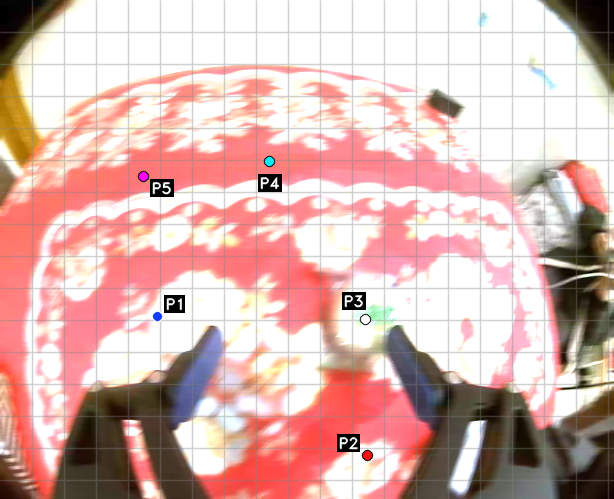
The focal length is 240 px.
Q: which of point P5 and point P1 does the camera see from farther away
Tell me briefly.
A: The more distant is point P5.
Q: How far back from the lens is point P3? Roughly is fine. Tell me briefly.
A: 13 cm.
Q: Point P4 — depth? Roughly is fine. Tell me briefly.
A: 19 cm or so.
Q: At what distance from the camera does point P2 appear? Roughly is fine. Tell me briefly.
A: Looks like 11 cm.
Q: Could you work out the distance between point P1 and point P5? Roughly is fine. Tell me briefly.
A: Looks like 13 cm.
